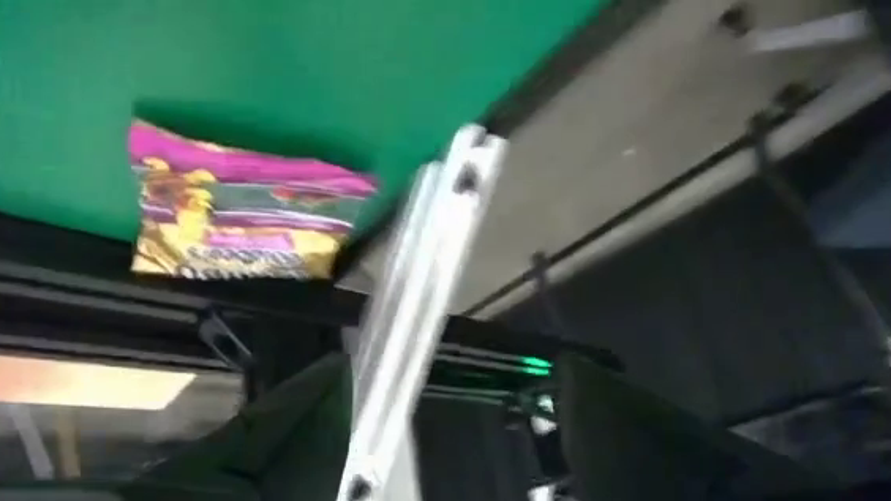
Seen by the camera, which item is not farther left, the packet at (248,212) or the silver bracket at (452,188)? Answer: The silver bracket.
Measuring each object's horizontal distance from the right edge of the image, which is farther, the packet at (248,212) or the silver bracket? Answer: The packet.
